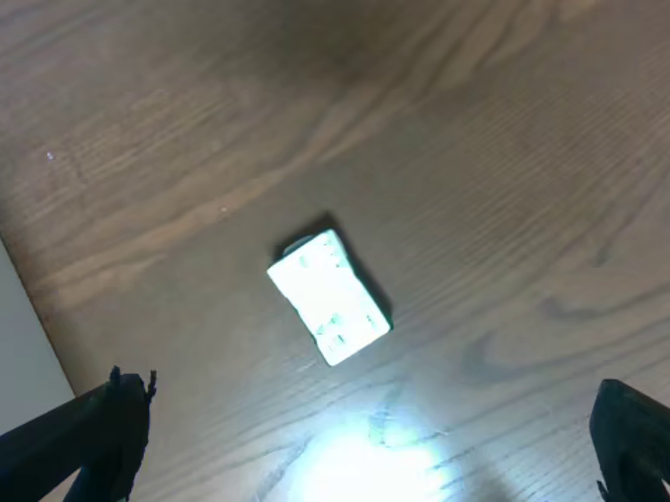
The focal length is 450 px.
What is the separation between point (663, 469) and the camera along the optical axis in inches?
2.74

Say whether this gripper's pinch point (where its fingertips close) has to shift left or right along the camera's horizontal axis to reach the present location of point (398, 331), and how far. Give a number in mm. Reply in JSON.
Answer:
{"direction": "right", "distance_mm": 44}

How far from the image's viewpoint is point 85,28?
1.239 ft

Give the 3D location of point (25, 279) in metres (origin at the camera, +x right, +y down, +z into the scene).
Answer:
(-0.247, 0.023, 0.379)

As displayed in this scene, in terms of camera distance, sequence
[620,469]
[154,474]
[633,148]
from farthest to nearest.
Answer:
[154,474] → [633,148] → [620,469]

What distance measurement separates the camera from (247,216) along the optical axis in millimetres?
364

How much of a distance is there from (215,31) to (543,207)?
0.296 meters

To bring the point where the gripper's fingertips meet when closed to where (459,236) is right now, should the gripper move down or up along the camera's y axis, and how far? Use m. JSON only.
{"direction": "up", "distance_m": 0.046}

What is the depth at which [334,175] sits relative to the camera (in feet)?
1.174

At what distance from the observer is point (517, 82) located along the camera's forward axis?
13.60 inches

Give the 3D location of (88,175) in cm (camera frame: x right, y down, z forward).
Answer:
(-19.6, -6.1, 37.6)

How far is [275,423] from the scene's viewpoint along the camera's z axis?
36.0cm

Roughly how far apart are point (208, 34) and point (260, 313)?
0.227 meters

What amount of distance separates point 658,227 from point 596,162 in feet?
0.230

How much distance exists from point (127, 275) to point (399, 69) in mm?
271

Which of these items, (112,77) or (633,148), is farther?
(112,77)

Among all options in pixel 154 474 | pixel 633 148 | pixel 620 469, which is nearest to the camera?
pixel 620 469

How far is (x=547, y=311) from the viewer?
341mm

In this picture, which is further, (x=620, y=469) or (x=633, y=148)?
(x=633, y=148)

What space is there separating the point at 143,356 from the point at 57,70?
9.49 inches

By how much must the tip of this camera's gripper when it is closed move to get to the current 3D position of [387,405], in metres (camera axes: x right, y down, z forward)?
(0.035, 0.086, 0.257)

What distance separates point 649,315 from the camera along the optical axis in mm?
334

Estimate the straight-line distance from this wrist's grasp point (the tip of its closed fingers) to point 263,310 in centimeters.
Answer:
27.4

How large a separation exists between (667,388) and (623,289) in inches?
3.34

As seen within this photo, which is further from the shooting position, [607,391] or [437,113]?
[437,113]

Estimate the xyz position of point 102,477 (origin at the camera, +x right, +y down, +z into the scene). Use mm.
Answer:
(-43, 42, 86)

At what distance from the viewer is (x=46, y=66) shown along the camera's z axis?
0.380 metres
